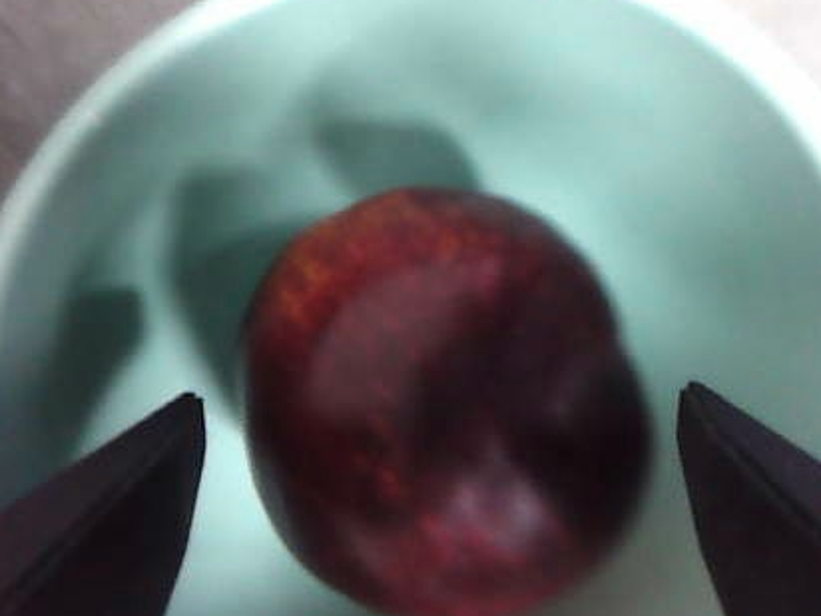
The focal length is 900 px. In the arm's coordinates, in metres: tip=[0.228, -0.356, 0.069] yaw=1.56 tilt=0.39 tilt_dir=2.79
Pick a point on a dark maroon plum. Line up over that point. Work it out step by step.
Dark maroon plum: pixel (441, 405)
Going straight down, the gripper lands at: (452, 414)
Gap right in the image ~ -0.004 m
Gap up in the image ~ 0.004 m
Image right, in the arm's axes = (cos(yaw), sin(yaw)) = (cos(1.56), sin(1.56)) = (0.011, 1.000)
Image up, in the arm's axes = (-sin(yaw), cos(yaw)) = (-1.000, 0.011)
Move = gap right * image right + gap up * image up = -0.004 * (0.011, 1.000) + 0.004 * (-1.000, 0.011) = (-0.004, -0.004) m
New position = tip + move = (0.228, -0.356) + (-0.004, -0.004) = (0.224, -0.360) m
Distance to move = sqrt((-0.004)**2 + (-0.004)**2) = 0.006 m
Lined up already (within 0.02 m)? 0.006 < 0.02, so yes
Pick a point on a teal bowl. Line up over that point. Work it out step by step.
Teal bowl: pixel (700, 146)
Going straight down, the gripper lands at: (452, 414)
Gap right in the image ~ 0.039 m
Gap up in the image ~ 0.037 m
Image right, in the arm's axes = (cos(yaw), sin(yaw)) = (cos(1.56), sin(1.56)) = (0.011, 1.000)
Image up, in the arm's axes = (-sin(yaw), cos(yaw)) = (-1.000, 0.011)
Move = gap right * image right + gap up * image up = 0.039 * (0.011, 1.000) + 0.037 * (-1.000, 0.011) = (-0.037, 0.039) m
New position = tip + move = (0.228, -0.356) + (-0.037, 0.039) = (0.191, -0.317) m
Distance to move = sqrt((-0.037)**2 + 0.039**2) = 0.054 m
Lined up already (within 0.02 m)? 0.054 >= 0.02, so no
